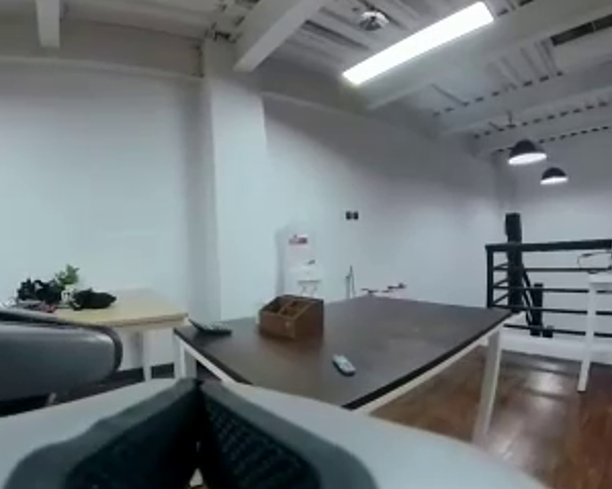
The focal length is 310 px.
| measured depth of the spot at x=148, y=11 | 1.862 metres |
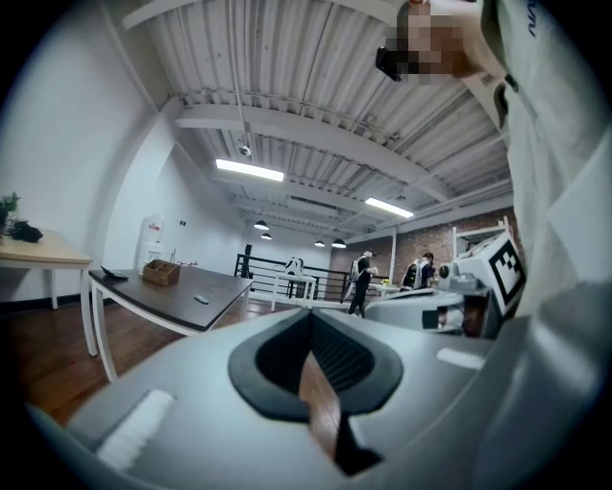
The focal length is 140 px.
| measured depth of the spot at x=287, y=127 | 1.548 metres |
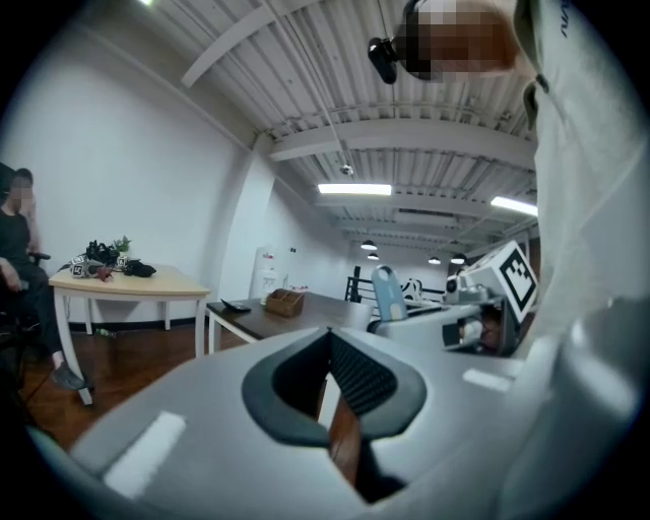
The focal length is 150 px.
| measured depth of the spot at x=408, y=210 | 3.401 metres |
